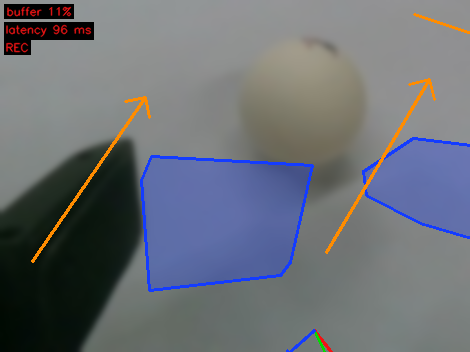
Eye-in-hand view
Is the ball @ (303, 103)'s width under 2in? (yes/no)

yes

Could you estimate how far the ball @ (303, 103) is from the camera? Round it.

Estimated at 5in.

